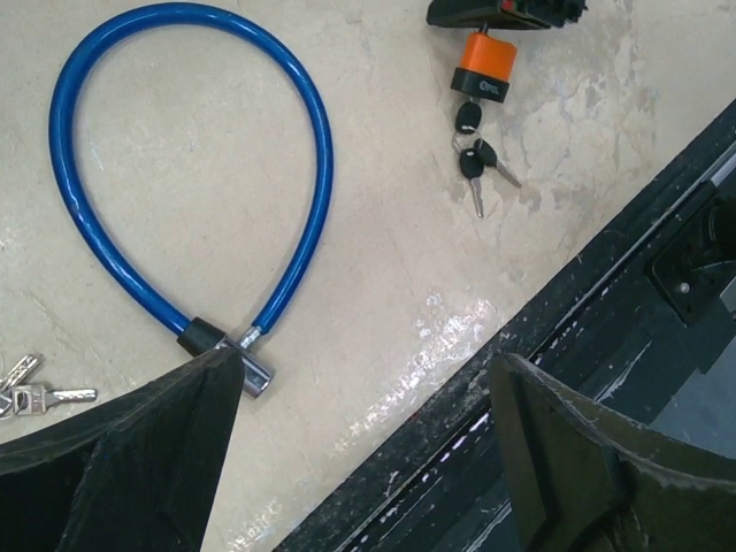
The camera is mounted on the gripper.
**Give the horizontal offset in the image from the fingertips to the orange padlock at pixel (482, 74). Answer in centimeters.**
7.6 centimeters right.

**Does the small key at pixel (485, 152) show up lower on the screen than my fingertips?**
No.

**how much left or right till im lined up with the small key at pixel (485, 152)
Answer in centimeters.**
8.3 centimeters right.

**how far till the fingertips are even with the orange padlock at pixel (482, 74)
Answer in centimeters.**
27.2 centimeters.

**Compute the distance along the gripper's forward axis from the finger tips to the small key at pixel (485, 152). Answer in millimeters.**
248 millimeters.

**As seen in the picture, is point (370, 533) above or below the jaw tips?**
Below.

